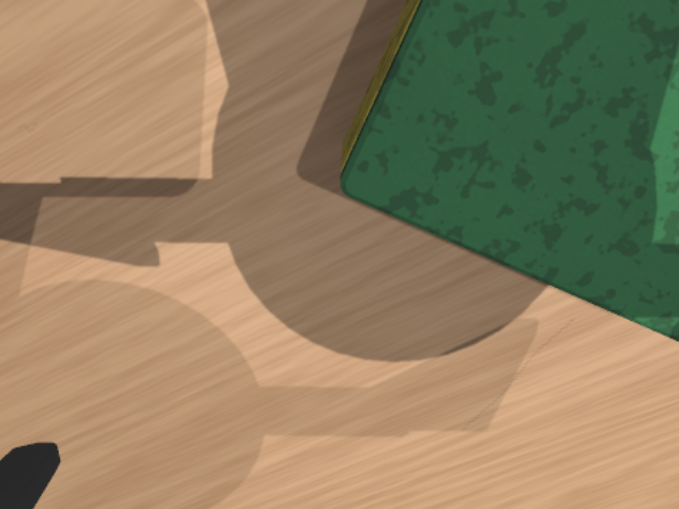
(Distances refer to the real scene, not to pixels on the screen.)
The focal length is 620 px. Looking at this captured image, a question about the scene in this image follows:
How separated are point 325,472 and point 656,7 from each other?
0.139 meters

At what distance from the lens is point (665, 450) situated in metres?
0.171

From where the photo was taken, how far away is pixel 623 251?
11.4 centimetres

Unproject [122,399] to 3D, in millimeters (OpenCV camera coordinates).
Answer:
(-59, 39, 168)

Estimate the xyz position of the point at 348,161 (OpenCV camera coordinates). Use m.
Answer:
(0.002, -0.016, 0.110)

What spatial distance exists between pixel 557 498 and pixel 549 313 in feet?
0.205

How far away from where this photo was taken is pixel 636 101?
0.340 ft

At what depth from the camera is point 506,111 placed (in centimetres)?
10.5

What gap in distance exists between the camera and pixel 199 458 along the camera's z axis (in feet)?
0.575

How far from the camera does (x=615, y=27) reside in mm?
99

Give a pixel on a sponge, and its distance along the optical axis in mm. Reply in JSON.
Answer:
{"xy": [593, 126], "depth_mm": 106}

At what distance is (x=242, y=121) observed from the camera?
0.452ft

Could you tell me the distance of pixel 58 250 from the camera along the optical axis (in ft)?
0.494
